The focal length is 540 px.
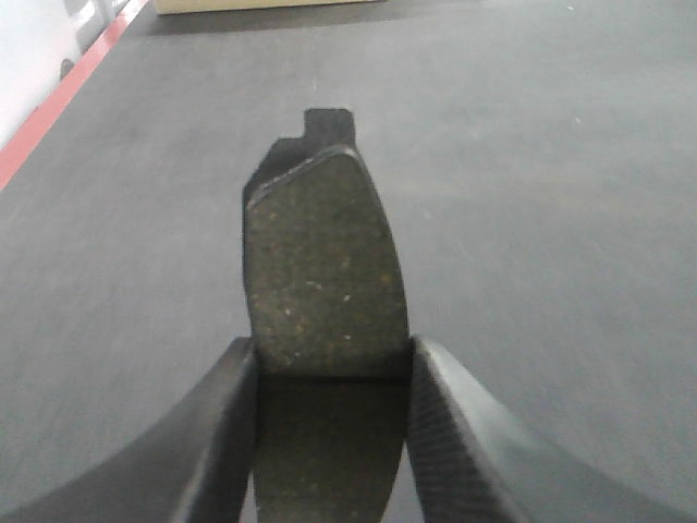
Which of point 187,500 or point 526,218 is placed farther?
point 526,218

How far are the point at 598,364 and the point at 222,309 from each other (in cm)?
27.6

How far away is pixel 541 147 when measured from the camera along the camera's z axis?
22.73 inches

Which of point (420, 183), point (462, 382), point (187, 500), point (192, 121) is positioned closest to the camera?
point (187, 500)

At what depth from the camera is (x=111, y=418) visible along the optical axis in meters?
0.358

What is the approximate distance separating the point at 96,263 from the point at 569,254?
408 mm

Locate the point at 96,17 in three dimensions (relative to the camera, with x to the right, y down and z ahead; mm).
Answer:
(-458, -421, 1035)

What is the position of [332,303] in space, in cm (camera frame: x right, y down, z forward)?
(-0.1, 1.4, 11.2)

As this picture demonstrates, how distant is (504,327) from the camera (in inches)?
15.46

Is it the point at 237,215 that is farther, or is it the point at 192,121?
the point at 192,121

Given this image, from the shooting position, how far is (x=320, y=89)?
0.737m

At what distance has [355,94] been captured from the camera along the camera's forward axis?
0.720 metres

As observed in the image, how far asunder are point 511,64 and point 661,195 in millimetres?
334

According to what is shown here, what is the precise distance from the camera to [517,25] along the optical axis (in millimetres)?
876

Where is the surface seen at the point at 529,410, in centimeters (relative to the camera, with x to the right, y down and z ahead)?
(12.3, 11.0, 34.2)

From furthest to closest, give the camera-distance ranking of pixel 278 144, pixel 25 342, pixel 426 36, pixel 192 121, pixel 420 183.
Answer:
pixel 426 36 > pixel 192 121 > pixel 420 183 > pixel 25 342 > pixel 278 144

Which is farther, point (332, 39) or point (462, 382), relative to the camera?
point (332, 39)

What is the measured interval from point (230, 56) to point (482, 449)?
0.867 m

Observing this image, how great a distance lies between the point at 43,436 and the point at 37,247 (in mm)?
215

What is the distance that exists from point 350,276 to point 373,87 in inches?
25.87

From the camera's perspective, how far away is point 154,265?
0.475m

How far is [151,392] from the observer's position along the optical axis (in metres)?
0.371

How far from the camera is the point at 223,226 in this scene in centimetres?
51.0
